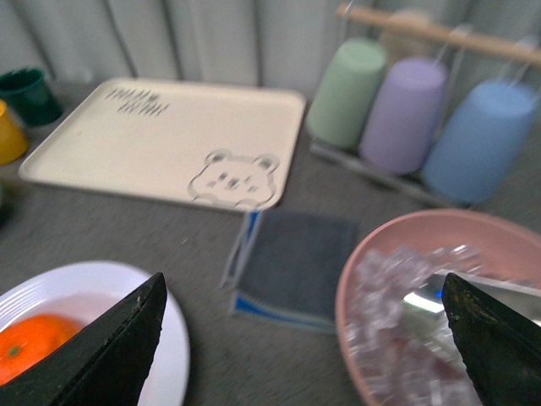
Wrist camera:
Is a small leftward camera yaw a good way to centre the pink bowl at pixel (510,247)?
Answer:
no
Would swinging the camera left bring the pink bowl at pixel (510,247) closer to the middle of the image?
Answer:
no
